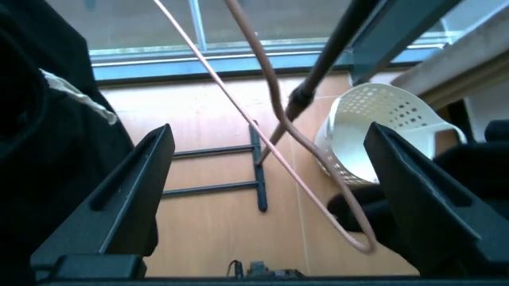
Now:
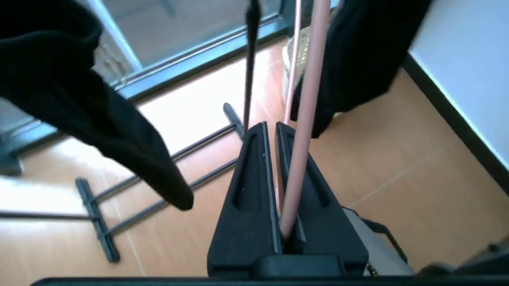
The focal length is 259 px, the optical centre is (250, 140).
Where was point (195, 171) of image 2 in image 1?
[193, 178]
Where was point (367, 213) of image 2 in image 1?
out of view
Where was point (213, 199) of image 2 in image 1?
[200, 212]
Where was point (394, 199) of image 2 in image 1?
out of view
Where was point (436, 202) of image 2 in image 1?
out of view
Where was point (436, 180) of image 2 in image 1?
out of view
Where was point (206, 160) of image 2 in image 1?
[209, 171]
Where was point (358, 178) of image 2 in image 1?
[356, 257]
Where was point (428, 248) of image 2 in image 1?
out of view
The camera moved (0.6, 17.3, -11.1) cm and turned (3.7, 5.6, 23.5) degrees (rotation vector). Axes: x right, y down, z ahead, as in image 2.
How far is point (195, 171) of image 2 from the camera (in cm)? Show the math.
Same point in image 1: (193, 178)
Lens distortion: small
Corrected for the turn = (193, 178) rotated by (-3.7, -5.6, -23.5) degrees = (190, 222)
Shift in y = 222 − 171 = 51 px
Pixels from centre = 222 − 140 = 82 px
Depth = (focal length × move down − pixels from centre × move ahead) / shift = (259 × 17.3 − 82 × (-11.1)) / 51 = (4480.7 − (-910.2)) / 51 = 5390.9 / 51 = 105.7 cm
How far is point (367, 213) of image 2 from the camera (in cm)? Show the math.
Same point in image 1: out of view, so can't triangulate
Depth by eye ≈ 109.0 cm
